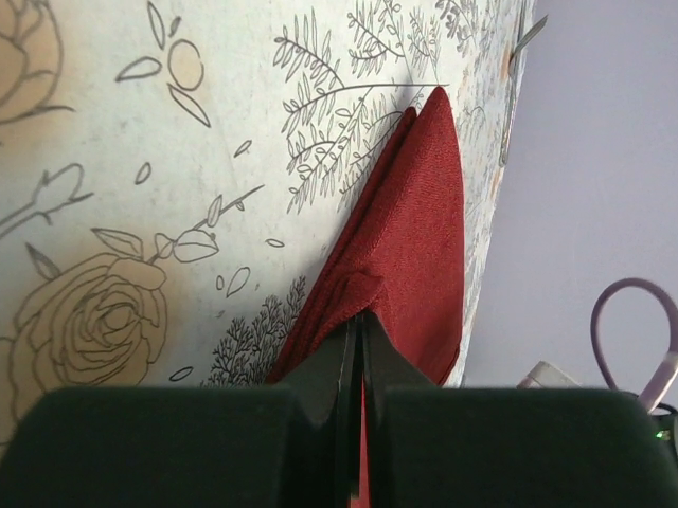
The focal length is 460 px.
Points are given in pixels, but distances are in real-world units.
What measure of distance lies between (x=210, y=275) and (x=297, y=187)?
0.04 meters

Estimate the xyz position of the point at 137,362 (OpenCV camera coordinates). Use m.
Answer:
(-0.033, 0.018, 0.077)

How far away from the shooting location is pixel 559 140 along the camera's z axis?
2.262 ft

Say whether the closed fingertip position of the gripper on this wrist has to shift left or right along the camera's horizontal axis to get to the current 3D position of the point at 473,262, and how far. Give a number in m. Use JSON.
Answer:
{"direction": "right", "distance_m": 0.154}

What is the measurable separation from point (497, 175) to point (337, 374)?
565 millimetres

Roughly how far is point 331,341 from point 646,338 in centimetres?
77.1

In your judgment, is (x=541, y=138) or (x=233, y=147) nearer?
(x=233, y=147)

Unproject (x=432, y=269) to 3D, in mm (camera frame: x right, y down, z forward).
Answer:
(45, 7, 215)

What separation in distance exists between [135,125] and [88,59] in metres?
0.01

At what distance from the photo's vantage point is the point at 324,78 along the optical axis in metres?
0.12

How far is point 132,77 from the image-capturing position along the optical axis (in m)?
0.07

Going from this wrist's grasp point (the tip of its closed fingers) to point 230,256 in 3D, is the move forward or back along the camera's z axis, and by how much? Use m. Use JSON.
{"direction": "back", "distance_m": 0.054}

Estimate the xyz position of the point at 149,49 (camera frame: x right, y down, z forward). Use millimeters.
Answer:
(-27, -29, 67)

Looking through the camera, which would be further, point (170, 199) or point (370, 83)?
point (370, 83)

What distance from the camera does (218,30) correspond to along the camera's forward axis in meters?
0.08

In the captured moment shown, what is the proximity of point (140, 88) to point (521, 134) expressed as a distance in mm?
737

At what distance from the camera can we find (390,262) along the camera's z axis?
16.3 centimetres

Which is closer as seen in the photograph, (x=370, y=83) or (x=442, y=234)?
(x=370, y=83)

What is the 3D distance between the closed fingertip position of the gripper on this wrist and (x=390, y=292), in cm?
2.7

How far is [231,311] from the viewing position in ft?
0.33

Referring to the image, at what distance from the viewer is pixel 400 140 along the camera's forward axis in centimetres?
17.3

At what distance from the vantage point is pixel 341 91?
12.6 centimetres

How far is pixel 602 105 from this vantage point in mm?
657

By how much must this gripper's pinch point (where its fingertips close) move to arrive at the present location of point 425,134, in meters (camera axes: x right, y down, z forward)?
(0.025, -0.064, 0.019)

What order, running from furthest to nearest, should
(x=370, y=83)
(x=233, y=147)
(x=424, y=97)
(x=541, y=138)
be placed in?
(x=541, y=138) > (x=424, y=97) > (x=370, y=83) > (x=233, y=147)

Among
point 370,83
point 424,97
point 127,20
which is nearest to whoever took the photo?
point 127,20

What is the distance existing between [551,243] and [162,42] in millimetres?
757
